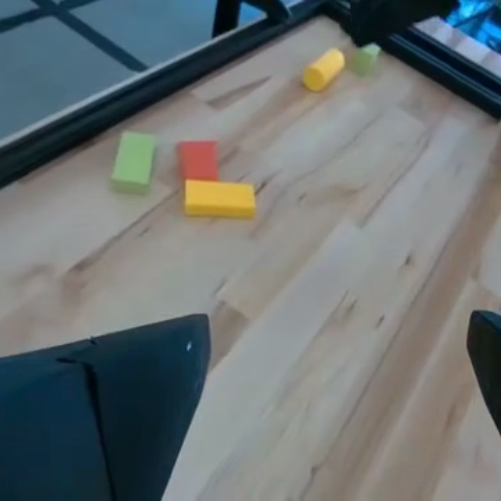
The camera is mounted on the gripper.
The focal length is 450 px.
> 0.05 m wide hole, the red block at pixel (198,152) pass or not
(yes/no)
yes
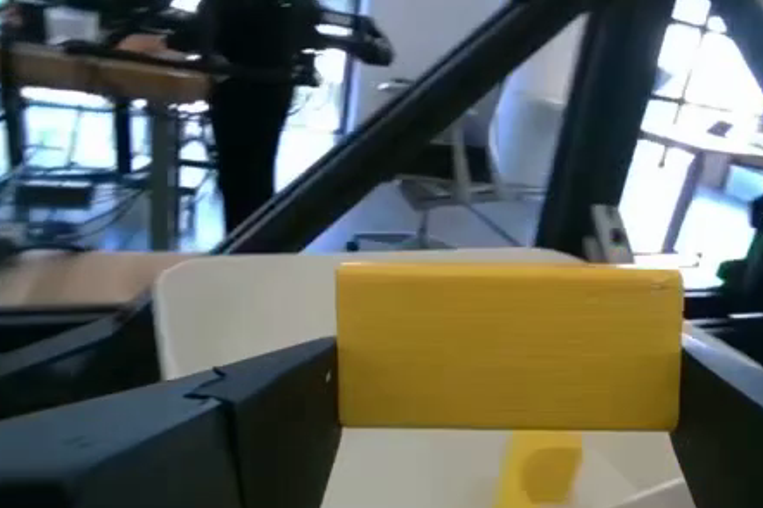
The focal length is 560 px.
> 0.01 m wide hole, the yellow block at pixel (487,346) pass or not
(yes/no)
no
